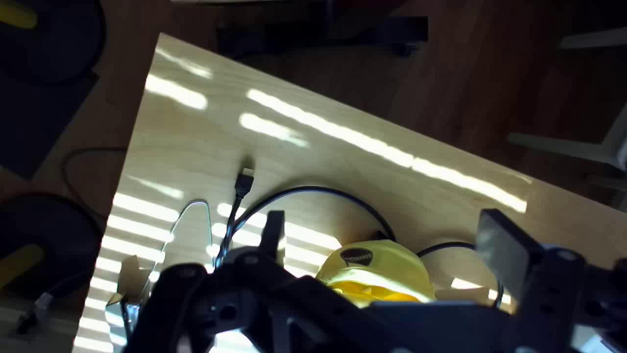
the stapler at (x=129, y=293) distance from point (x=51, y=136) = 88.8 centimetres
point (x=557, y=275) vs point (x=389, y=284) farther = point (x=389, y=284)
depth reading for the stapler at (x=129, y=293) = 47.4 centimetres
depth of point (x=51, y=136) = 110.1 centimetres
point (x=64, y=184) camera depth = 114.7 centimetres
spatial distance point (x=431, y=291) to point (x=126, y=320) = 40.6 centimetres
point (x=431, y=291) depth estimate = 50.9 centimetres
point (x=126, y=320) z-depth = 45.2 centimetres
